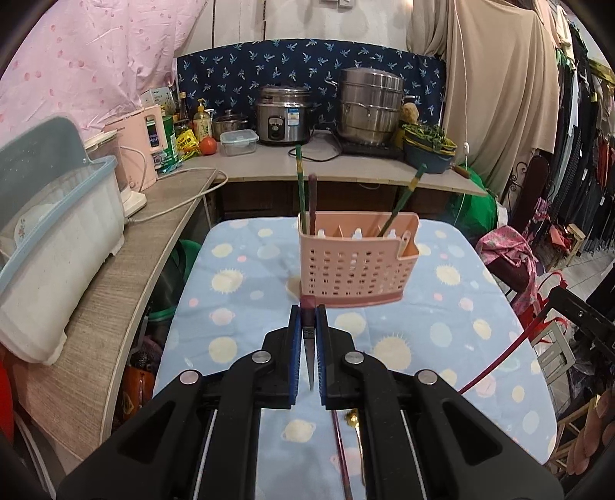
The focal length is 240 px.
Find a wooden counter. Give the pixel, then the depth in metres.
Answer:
(127,269), 0.340 metres

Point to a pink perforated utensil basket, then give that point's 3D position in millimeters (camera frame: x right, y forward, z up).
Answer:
(356, 262), at (67, 326, -18)

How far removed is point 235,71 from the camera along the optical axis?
90.8 centimetres

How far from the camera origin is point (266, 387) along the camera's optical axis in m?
0.066

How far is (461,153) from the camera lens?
0.943 m

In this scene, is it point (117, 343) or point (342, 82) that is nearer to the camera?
point (117, 343)

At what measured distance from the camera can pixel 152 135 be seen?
1.927 feet

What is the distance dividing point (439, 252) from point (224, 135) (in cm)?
90.2

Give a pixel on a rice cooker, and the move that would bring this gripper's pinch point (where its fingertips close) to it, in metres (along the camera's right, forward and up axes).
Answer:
(283, 119), offset (-0.101, 0.720, 0.557)

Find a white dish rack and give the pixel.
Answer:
[50, 239]

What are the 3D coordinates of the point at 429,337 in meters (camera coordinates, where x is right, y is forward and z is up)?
(0.200, 0.335, -0.147)

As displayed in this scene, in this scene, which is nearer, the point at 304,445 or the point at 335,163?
the point at 304,445

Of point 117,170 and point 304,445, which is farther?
point 117,170

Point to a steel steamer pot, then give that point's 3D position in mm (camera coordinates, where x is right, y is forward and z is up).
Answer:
(369, 106), at (232, 756, 540)

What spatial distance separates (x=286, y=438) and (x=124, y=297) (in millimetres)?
323

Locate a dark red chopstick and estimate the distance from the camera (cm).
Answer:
(308, 346), 12.3 cm

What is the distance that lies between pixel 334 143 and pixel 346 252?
0.866 m

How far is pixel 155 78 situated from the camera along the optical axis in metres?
0.721

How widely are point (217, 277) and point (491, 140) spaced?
1.551 m

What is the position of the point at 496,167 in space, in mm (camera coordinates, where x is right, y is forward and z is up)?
(1180, 1061, 514)

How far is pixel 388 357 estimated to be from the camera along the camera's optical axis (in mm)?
315

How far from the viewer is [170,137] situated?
2.185 ft

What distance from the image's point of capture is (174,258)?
2.186ft
